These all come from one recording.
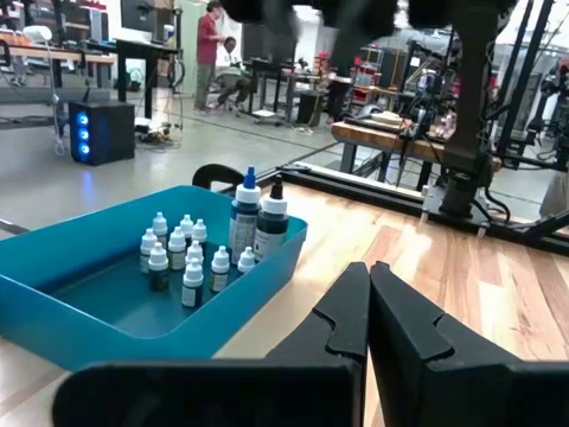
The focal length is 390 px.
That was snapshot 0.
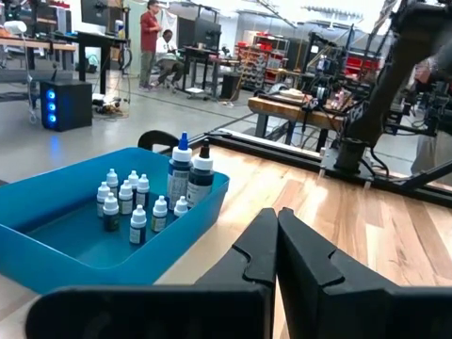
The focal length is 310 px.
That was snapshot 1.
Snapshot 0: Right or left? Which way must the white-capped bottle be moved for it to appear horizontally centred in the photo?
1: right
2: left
1: right

